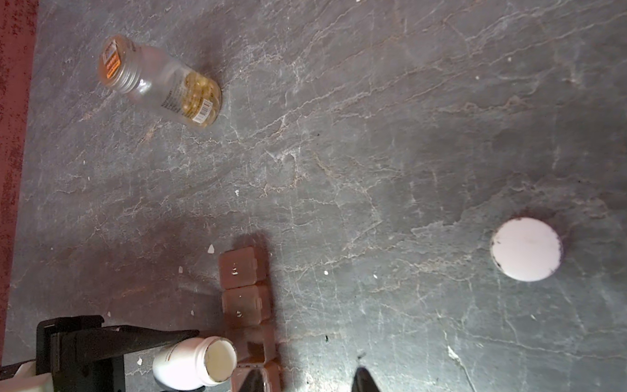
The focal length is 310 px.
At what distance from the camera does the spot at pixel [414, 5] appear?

about 9.0 in

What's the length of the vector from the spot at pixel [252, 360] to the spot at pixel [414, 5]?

about 10.7 in

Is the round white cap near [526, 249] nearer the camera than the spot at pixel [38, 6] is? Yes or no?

yes

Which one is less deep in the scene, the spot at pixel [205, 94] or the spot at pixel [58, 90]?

the spot at pixel [205, 94]

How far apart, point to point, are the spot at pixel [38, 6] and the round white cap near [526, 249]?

about 36.6 in

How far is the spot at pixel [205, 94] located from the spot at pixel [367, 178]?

about 6.9 in

